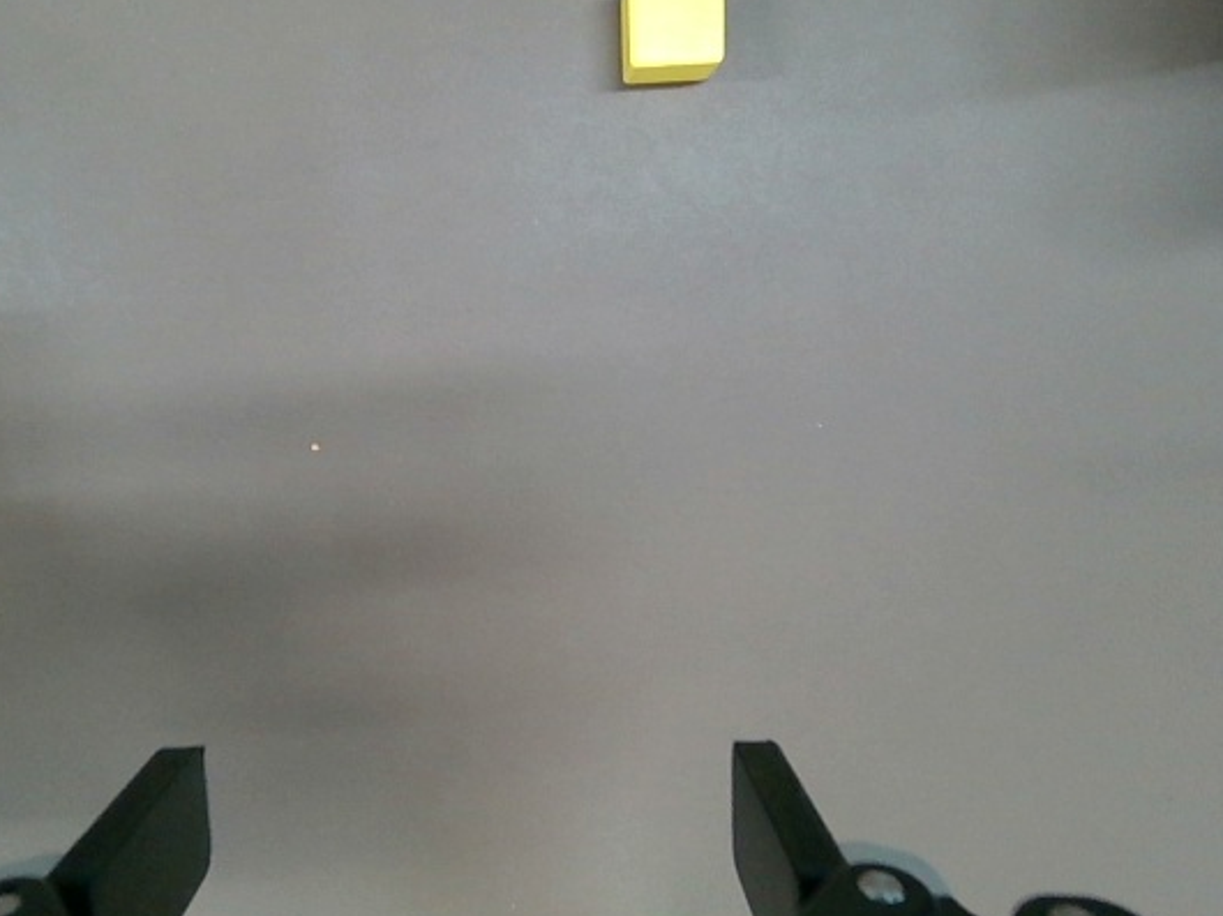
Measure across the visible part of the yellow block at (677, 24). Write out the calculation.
True span ≈ 5.5 cm
Edges: (619, 24), (725, 24)
Span in pixels = 725 - 619 = 106 px
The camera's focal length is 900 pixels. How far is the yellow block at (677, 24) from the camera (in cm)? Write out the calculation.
Depth = focal length * true span / span in pixels = 900 * 5.5 / 106 = 46.7 cm
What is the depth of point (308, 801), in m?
0.604
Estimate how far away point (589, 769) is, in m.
0.595
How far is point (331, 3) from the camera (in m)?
0.506
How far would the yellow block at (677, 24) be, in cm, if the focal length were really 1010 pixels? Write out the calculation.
Depth = focal length * true span / span in pixels = 1010 * 5.5 / 106 = 52.4 cm
